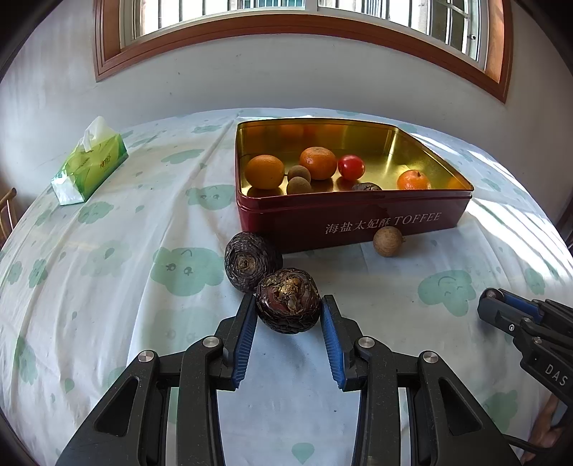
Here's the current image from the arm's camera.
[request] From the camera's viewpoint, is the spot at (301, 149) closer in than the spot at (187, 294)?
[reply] no
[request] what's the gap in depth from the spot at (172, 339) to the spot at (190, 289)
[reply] 2.6 centimeters
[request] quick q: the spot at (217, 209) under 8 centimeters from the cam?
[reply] no
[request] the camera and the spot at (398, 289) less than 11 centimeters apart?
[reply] no
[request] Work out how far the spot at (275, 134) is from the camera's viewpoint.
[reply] 26.0 centimeters
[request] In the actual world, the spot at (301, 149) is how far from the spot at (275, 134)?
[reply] 4.3 centimeters
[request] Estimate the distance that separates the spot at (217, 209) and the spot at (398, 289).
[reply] 17.2 centimeters
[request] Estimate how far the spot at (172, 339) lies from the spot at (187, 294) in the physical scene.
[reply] 3.5 centimeters
